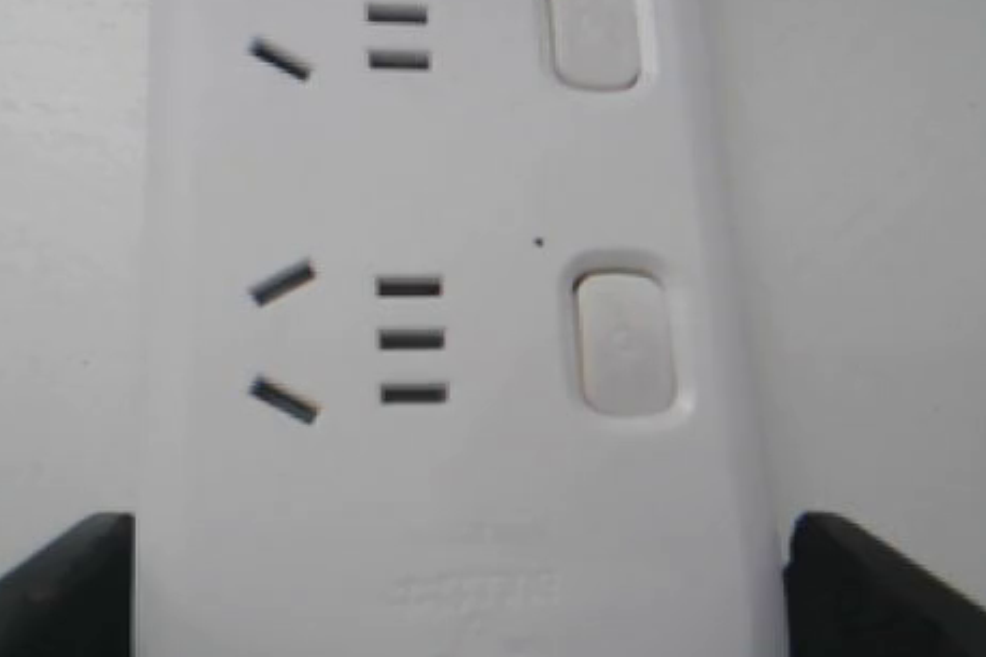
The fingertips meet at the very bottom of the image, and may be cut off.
Question: How far from the tips of my gripper is the power strip at column 459, row 554?
Answer: Around 1.2 centimeters

